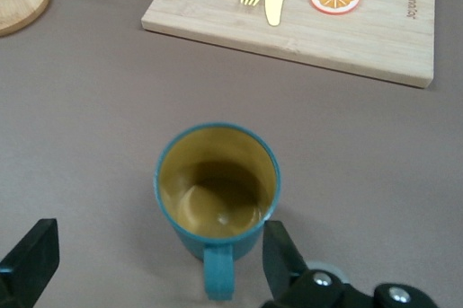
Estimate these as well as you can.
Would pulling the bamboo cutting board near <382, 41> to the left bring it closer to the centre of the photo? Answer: Yes
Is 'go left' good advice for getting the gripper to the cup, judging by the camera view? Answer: No
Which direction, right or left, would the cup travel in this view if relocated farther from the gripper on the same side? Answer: Right
